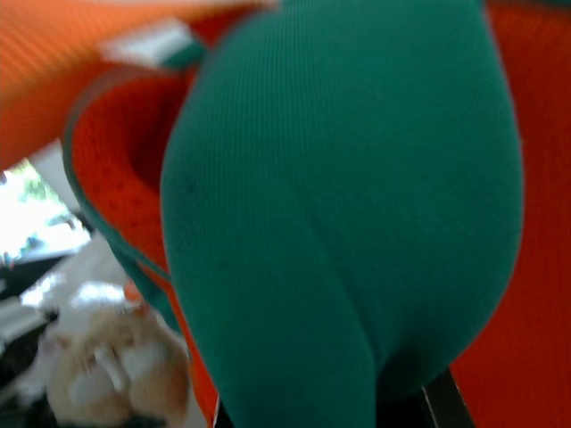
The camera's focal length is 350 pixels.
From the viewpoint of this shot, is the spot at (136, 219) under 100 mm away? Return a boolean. true
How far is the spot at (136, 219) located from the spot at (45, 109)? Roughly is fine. 33 mm
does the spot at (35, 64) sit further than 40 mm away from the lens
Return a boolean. true
